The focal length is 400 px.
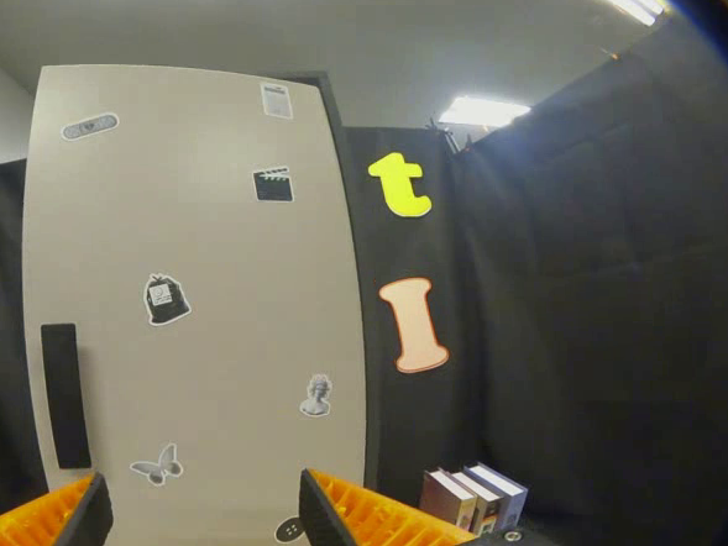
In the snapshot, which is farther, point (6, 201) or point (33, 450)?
point (6, 201)

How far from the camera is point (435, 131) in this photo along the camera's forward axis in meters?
1.42

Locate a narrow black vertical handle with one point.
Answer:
[66,397]

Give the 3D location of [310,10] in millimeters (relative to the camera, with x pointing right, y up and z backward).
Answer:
(-92, 1538, -1666)

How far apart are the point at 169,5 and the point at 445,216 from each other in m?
1.71

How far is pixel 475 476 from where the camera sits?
57.0 centimetres

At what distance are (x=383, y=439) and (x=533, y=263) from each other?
686 mm

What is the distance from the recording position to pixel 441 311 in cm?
119.1

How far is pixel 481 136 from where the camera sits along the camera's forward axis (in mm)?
1354

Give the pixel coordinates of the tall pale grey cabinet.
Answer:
[198, 340]

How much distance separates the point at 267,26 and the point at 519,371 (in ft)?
6.82

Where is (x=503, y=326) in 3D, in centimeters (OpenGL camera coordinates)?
(41.9, -16.1, -113.0)

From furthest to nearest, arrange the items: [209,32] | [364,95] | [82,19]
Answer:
1. [364,95]
2. [209,32]
3. [82,19]

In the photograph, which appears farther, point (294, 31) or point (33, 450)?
point (294, 31)

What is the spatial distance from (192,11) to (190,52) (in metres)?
0.34

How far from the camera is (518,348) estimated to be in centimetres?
107.9

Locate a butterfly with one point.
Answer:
(157,466)

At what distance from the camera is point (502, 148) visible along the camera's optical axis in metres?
1.18

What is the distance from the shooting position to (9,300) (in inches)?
32.14

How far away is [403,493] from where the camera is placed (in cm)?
100.5
